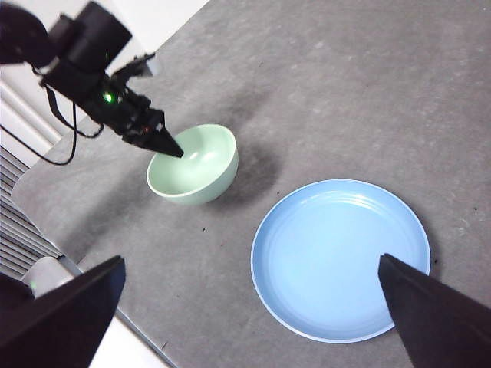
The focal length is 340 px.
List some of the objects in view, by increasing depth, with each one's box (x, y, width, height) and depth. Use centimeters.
- blue plate: [251, 179, 179, 164]; 42.2 cm
- light green bowl: [147, 124, 92, 81]; 54.4 cm

